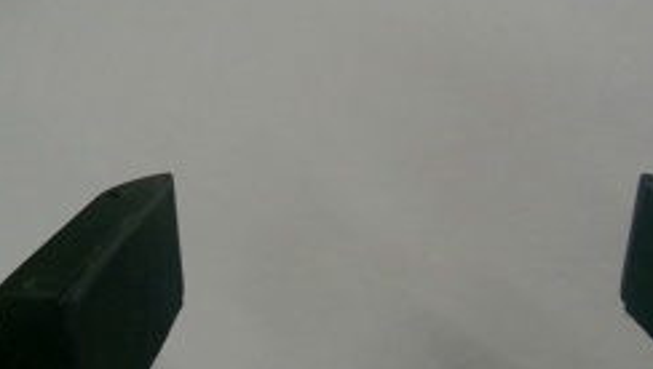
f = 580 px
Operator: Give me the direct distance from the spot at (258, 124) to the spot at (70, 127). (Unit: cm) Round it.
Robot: That's roughly 7 centimeters.
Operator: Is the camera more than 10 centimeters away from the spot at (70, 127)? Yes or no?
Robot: Yes.
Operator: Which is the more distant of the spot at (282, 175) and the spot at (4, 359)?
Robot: The spot at (282, 175) lies farther out.
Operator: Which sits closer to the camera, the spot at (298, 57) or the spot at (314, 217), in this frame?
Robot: The spot at (314, 217) is the nearer one.
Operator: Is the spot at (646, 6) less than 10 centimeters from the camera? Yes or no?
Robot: No.
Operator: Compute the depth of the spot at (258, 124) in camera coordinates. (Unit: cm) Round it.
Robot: Depth: 20 centimeters.
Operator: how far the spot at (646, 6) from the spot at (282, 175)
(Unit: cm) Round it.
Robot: It's about 14 centimeters.
